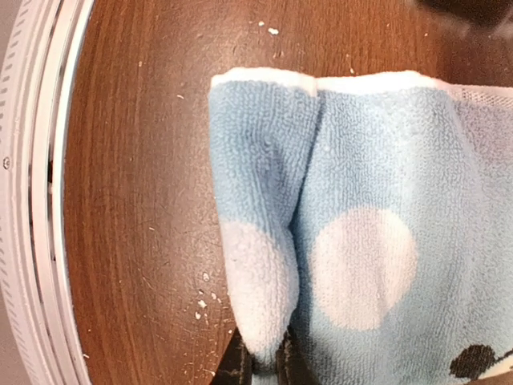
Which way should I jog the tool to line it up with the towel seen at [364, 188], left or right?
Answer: Right.
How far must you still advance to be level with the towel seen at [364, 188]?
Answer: ~2.0 cm.
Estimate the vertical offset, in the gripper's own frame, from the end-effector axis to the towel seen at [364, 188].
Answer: 5.2 cm up.
